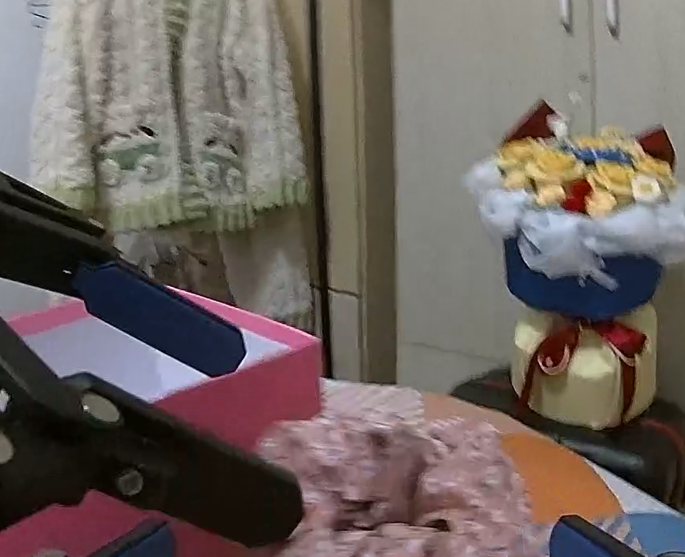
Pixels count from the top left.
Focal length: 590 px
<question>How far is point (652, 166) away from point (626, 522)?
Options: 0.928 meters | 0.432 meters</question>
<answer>0.432 meters</answer>
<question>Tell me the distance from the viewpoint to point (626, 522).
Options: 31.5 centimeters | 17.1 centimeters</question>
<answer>31.5 centimeters</answer>
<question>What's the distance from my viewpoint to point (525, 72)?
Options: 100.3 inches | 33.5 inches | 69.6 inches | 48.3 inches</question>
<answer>33.5 inches</answer>
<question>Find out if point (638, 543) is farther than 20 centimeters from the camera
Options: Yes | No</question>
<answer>Yes</answer>
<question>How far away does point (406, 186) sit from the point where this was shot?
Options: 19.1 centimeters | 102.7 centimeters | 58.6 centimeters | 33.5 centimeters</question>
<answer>102.7 centimeters</answer>
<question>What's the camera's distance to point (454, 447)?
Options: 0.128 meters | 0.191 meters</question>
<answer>0.191 meters</answer>
